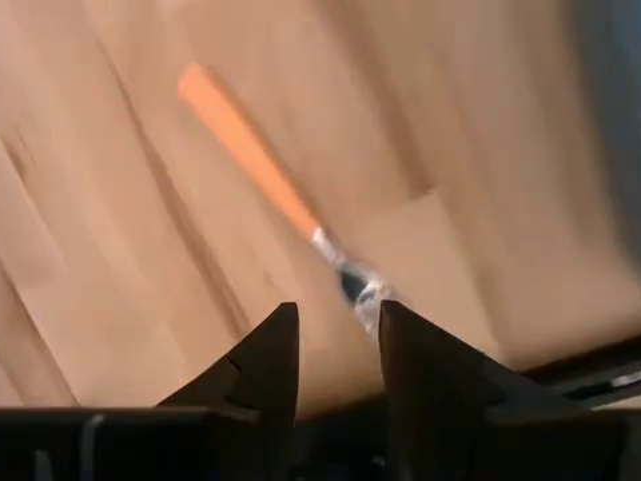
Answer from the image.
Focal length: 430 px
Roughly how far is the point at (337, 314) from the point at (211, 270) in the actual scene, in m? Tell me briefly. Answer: It's about 0.08 m.
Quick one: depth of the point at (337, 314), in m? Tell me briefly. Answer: 0.26 m.
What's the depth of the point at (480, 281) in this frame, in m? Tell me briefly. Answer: 0.24 m, roughly.
